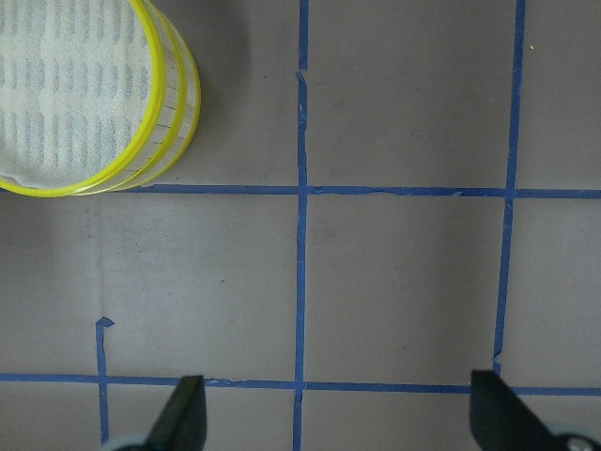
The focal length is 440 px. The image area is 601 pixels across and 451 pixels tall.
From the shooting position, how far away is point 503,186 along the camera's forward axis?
0.497 metres

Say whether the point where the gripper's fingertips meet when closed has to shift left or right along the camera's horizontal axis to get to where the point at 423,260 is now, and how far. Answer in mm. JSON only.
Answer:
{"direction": "right", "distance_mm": 130}

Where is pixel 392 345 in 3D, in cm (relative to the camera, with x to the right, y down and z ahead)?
(10.7, 14.4, 52.4)

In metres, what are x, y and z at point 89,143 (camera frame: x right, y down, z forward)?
(-0.204, -0.079, 0.419)

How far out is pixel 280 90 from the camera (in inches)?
19.41

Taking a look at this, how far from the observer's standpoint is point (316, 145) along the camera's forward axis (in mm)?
499

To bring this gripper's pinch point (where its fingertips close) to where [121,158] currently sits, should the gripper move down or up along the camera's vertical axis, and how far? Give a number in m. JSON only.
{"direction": "up", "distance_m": 0.117}

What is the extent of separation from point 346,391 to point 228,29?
0.445 metres

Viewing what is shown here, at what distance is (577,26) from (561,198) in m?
0.188

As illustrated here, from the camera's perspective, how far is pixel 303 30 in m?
0.484

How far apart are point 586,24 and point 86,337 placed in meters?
0.680

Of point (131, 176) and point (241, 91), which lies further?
point (241, 91)

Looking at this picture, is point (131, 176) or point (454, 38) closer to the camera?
point (131, 176)

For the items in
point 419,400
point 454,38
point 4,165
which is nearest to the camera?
point 4,165

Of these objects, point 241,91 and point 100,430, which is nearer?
point 241,91

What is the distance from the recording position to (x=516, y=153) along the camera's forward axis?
492mm

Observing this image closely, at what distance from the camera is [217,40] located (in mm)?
489

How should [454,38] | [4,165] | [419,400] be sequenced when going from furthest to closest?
[419,400]
[454,38]
[4,165]

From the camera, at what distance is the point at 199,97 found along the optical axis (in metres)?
0.490

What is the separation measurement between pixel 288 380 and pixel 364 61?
15.12 inches

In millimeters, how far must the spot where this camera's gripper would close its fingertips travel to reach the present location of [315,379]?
394

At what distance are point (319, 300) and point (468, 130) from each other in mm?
258

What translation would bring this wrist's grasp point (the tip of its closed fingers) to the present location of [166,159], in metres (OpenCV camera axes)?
(-0.155, -0.128, 0.301)

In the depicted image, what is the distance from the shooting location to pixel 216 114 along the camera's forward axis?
499 mm

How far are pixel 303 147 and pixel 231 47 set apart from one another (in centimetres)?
13.7

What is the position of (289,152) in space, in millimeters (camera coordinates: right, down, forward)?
(-15, -84, 501)

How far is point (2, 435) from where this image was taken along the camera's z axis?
0.557m
